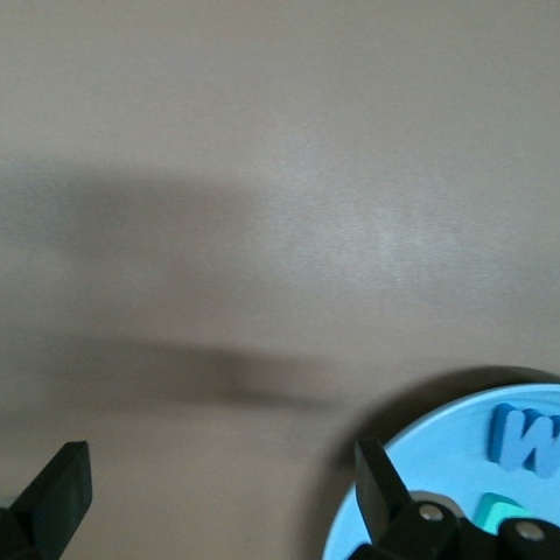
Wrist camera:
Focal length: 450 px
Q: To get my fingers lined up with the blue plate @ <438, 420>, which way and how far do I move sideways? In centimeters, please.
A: Should be 9.6 cm right.
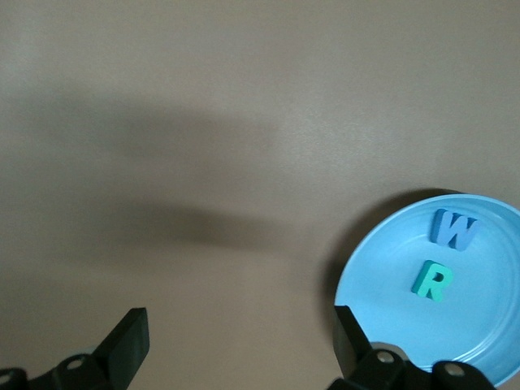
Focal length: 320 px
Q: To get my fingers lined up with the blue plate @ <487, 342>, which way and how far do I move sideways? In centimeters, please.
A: Should be 22.5 cm right.
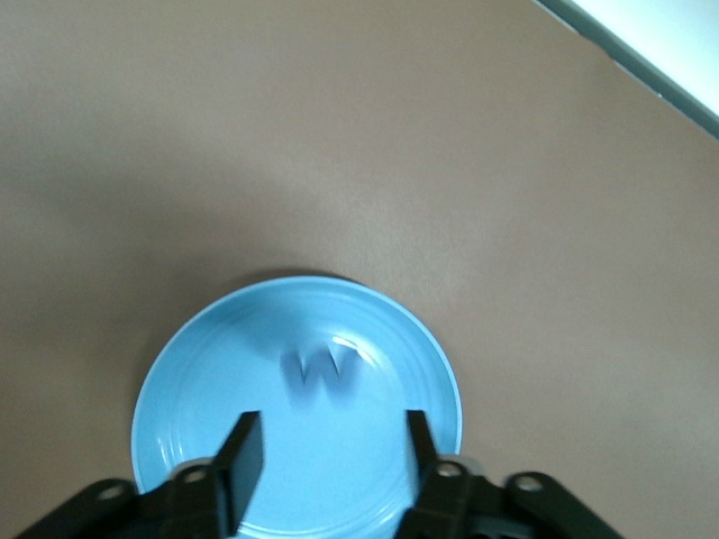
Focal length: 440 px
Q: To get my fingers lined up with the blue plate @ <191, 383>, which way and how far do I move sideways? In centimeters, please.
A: Should be 9.0 cm left.
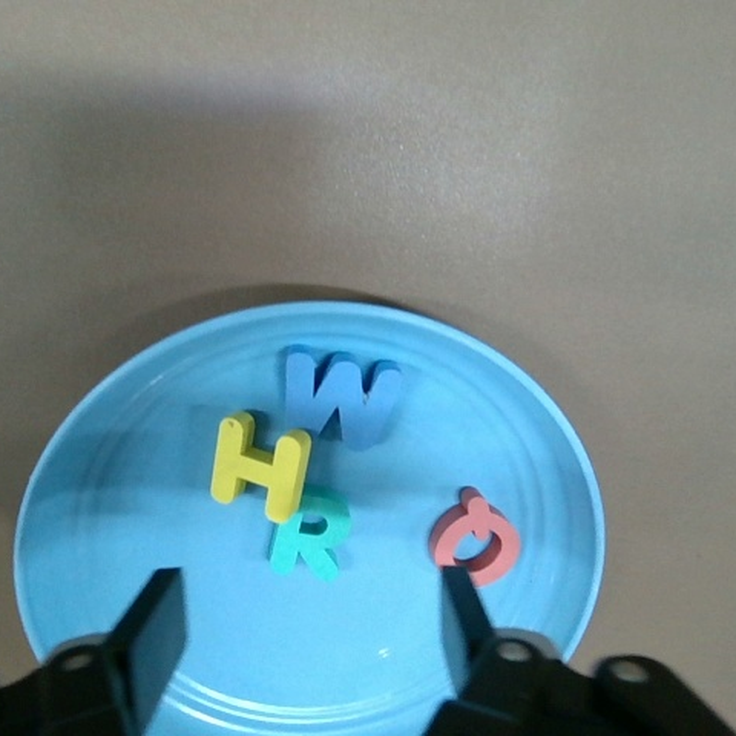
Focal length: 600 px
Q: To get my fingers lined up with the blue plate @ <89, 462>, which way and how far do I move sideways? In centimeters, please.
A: Should be 7.2 cm left.
